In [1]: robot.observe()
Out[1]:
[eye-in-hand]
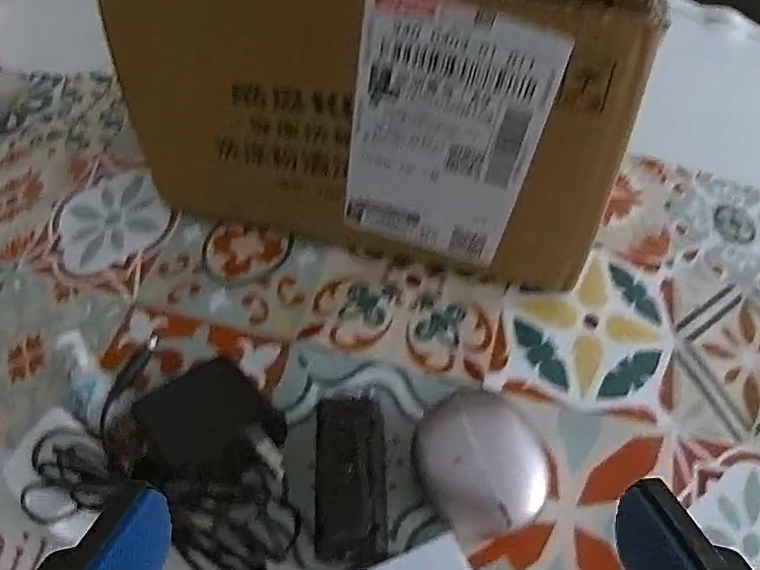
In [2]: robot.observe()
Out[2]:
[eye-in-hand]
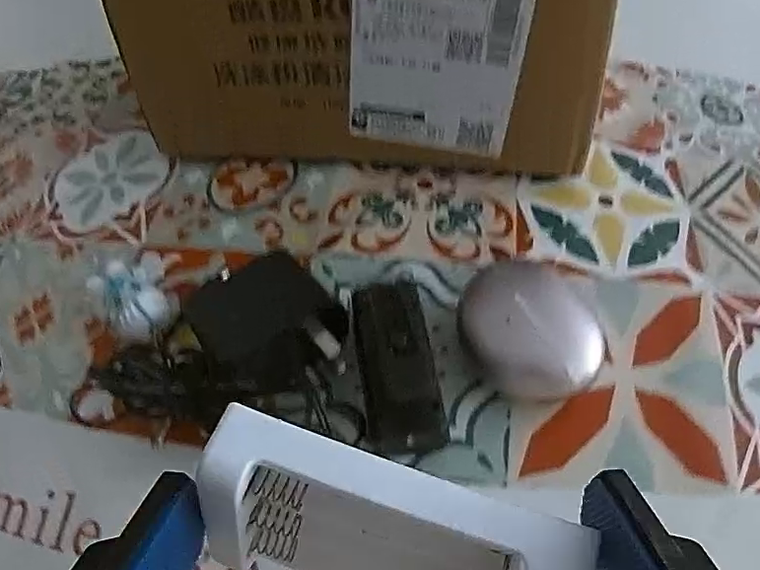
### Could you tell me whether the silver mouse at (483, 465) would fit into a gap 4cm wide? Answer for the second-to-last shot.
No.

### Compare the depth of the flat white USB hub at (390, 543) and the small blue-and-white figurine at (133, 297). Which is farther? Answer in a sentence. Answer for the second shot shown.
The small blue-and-white figurine lies farther out.

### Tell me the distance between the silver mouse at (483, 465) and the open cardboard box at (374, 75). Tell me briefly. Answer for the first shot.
Straight line: 15.3cm.

